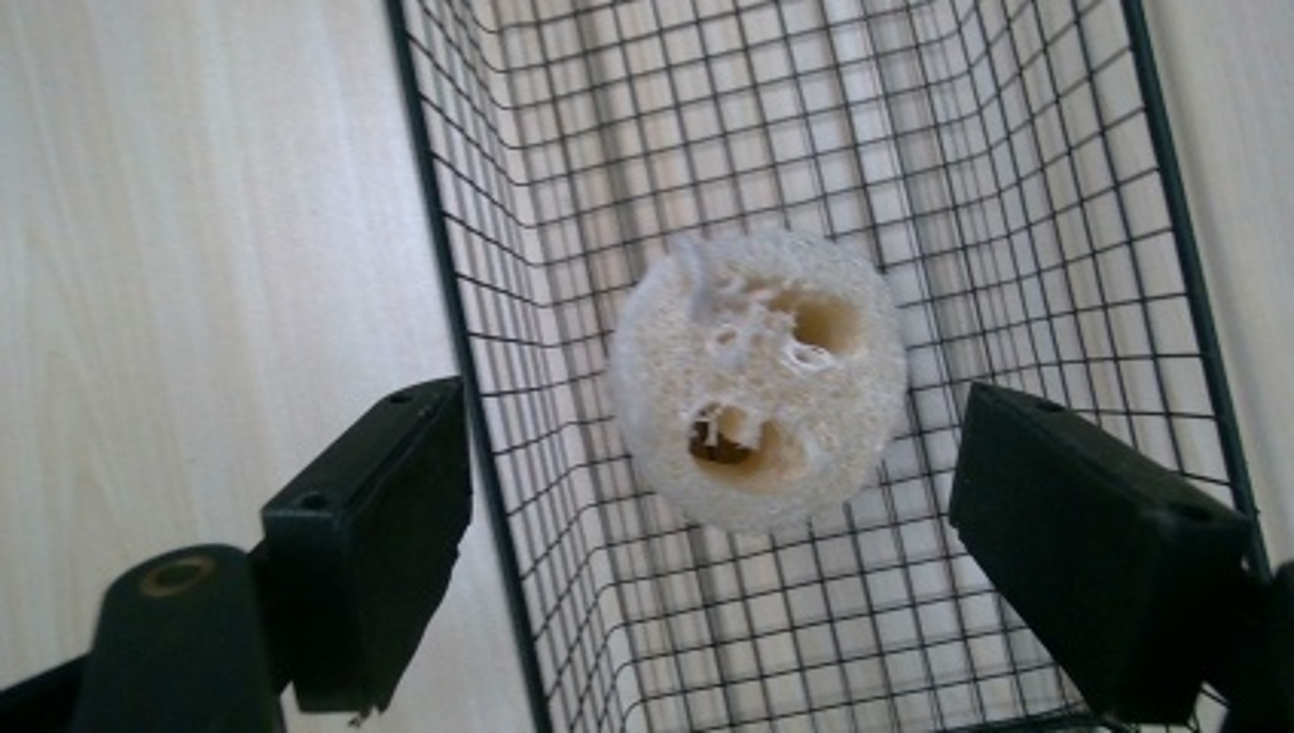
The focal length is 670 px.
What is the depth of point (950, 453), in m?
0.208
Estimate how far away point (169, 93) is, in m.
0.228
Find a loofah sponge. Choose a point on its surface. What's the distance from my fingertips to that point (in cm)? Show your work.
Where the fingertips would meet: at (698, 404), depth: about 11.2 cm
Loofah sponge: at (758, 346), depth: about 12.9 cm
Ahead = object depth - fingertip depth = 12.9 - 11.2 = 1.7 cm
Right of the fingertips: about 1.3 cm
Down from the fingertips: about -1.0 cm
Total distance = sqrt(ahead^2 + right^2 + down^2) = sqrt(1.7^2 + 1.3^2 + (-1.0)^2) = 2.4 cm
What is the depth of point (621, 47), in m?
0.215
